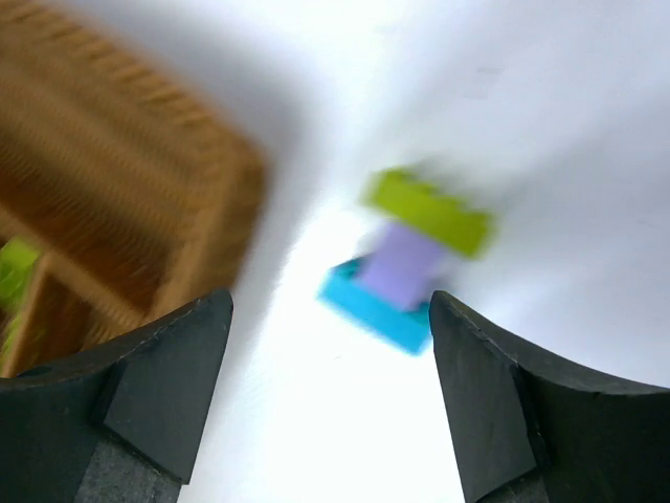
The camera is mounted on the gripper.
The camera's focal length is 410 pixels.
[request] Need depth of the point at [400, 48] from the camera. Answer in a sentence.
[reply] Seen from the camera, the point at [400, 48] lies at a depth of 224 mm.
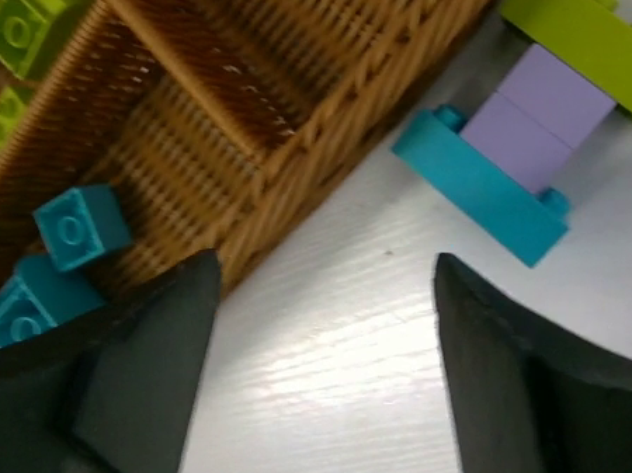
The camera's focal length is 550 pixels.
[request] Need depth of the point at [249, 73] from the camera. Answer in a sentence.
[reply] Seen from the camera, the point at [249, 73] lies at a depth of 227 mm.
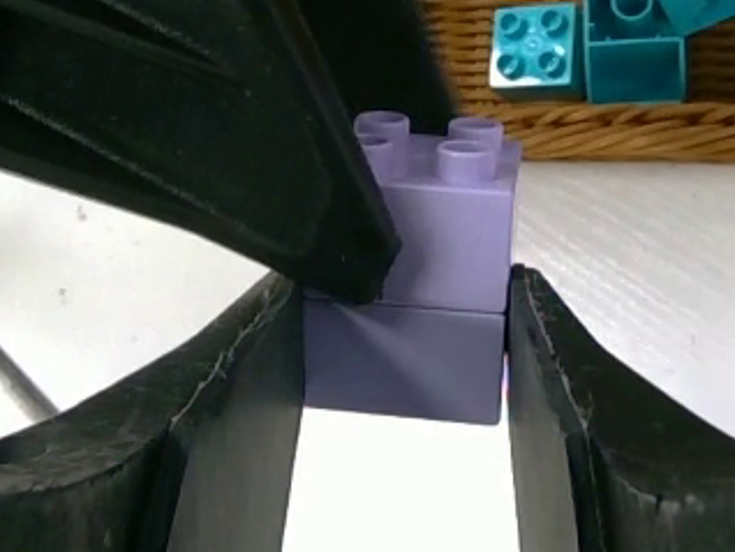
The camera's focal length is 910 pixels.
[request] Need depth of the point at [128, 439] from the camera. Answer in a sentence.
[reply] Seen from the camera, the point at [128, 439] lies at a depth of 81 mm.
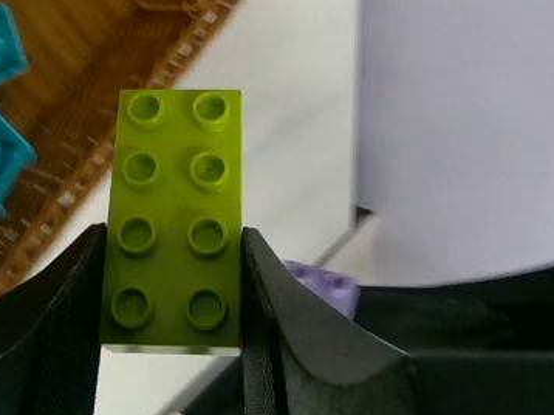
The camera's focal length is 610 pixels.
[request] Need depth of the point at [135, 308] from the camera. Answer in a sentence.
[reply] Seen from the camera, the point at [135, 308] lies at a depth of 130 mm.
